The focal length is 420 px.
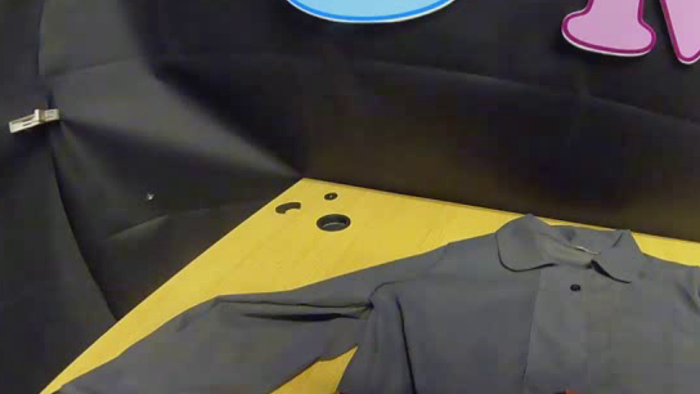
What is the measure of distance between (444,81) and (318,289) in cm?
34.4

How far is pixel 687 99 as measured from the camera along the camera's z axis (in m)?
0.378

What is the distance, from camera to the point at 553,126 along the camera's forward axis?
0.500m

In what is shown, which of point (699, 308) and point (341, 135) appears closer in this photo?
point (699, 308)

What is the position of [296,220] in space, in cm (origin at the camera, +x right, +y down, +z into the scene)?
(-9.1, 4.4, 69.2)

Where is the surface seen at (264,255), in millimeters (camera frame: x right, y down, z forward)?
(-130, 96, 603)

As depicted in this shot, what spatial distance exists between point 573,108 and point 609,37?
12.2 cm

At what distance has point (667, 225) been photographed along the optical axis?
1.654ft

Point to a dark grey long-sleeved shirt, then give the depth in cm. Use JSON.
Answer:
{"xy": [521, 363], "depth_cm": 35.3}

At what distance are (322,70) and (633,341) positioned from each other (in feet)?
1.917

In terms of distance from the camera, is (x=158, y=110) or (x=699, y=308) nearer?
(x=699, y=308)

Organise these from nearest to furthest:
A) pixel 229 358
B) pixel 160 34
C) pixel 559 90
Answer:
pixel 229 358 → pixel 559 90 → pixel 160 34

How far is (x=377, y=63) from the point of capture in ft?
1.798

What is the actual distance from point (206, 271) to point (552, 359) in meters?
0.473

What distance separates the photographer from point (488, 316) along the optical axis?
1.407ft

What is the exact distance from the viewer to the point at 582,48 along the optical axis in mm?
410

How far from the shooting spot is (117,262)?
0.756m

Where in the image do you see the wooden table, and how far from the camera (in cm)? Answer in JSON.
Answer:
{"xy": [393, 228], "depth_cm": 64.5}

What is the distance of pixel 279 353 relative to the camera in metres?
0.394
